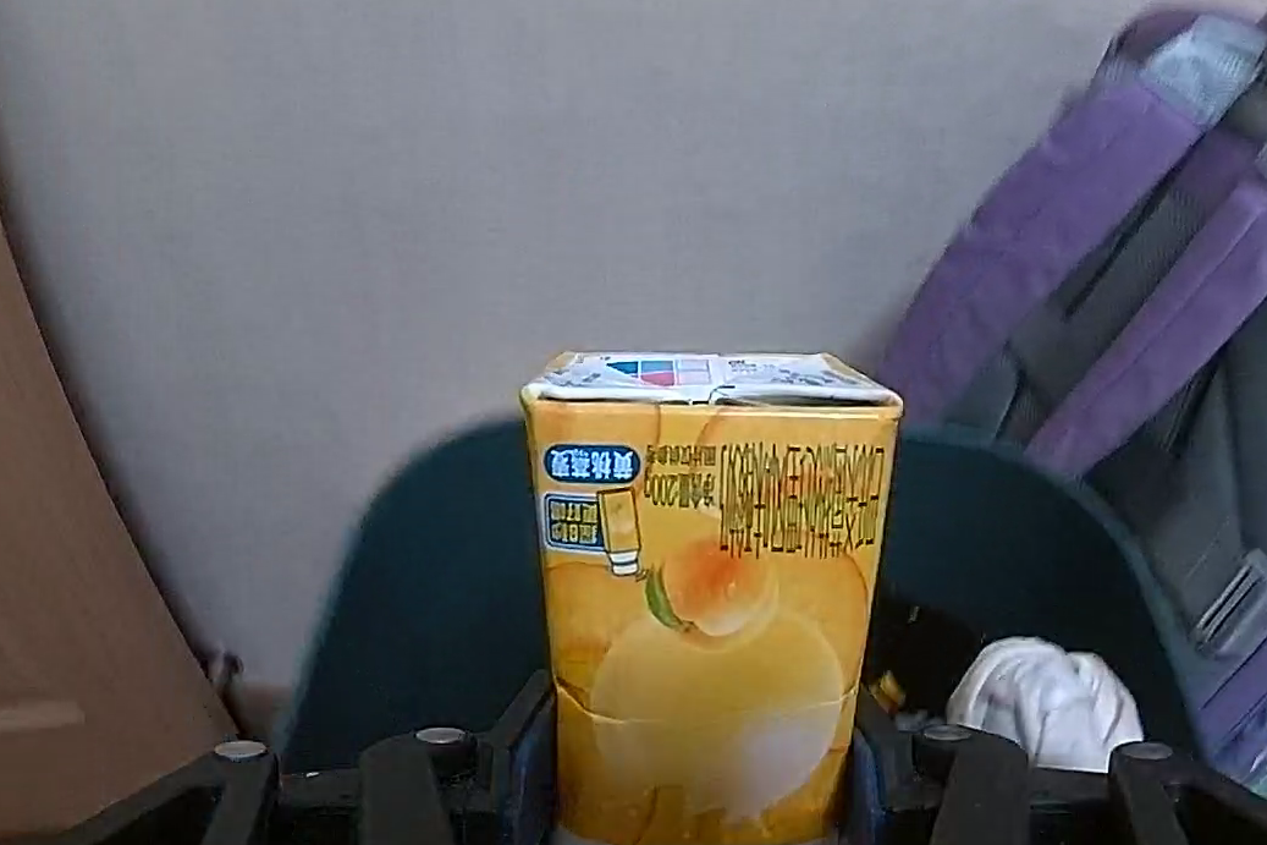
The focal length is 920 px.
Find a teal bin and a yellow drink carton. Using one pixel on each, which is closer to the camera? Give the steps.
Teal bin: pixel (434, 626), depth ≈ 27.5 cm
Yellow drink carton: pixel (712, 493), depth ≈ 10.6 cm
Depths: 10.6 < 27.5
Answer: yellow drink carton
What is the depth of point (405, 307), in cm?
56.1
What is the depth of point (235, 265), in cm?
52.2
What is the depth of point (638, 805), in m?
0.11
